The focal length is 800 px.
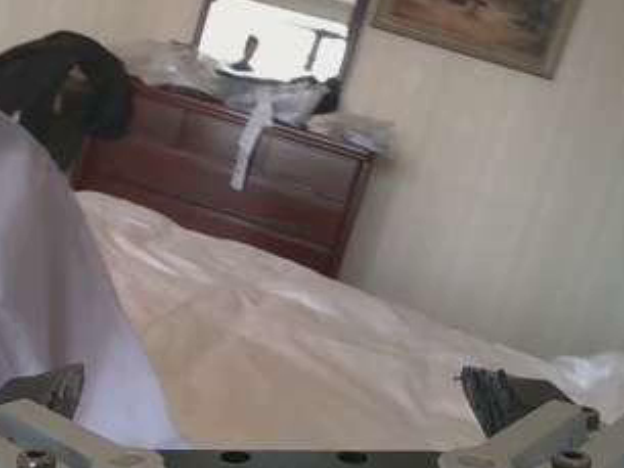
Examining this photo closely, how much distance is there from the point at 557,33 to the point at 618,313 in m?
1.227

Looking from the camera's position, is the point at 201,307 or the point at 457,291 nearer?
the point at 201,307

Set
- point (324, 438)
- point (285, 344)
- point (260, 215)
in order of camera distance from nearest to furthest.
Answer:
point (324, 438) → point (285, 344) → point (260, 215)

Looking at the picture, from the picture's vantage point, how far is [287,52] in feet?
11.668

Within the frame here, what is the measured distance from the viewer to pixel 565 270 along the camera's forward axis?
3574mm

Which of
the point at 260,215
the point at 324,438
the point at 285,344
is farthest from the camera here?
the point at 260,215

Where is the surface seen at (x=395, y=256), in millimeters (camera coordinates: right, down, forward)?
(369, 98, 3643)

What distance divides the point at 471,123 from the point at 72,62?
171.7 cm

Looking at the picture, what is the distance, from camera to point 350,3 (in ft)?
11.499

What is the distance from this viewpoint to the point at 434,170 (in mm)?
3586

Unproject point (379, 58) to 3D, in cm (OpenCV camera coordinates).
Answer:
(29.5, -78.1, 355.4)

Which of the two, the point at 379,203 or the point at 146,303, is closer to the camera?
the point at 146,303

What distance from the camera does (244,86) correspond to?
10.560 ft

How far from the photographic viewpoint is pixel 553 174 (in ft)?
11.602

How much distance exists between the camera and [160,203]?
126.64 inches

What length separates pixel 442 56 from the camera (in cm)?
352.5

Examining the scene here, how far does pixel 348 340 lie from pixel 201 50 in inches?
103.03

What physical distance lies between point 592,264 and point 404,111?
1.040 m

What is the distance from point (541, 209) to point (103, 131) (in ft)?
6.214

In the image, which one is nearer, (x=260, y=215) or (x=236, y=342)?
(x=236, y=342)

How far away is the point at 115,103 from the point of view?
312.5 centimetres

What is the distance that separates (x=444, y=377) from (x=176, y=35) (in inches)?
109.19

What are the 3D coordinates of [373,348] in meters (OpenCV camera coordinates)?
(0.090, 0.171, 1.226)
